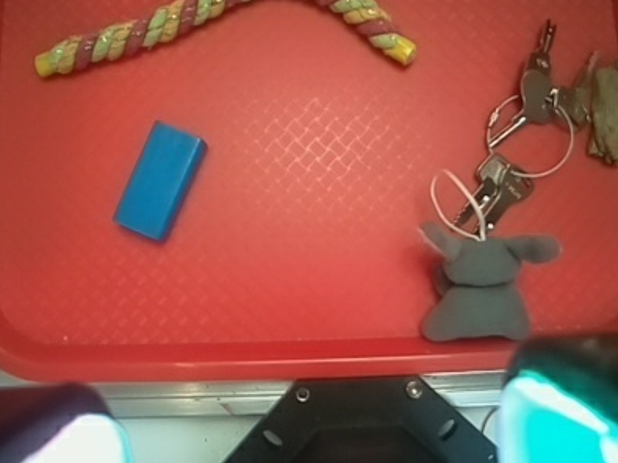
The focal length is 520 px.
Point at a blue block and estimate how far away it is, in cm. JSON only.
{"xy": [172, 155], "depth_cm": 27.7}
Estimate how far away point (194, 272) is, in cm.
28.6
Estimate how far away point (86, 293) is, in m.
0.283
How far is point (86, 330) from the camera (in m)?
0.281
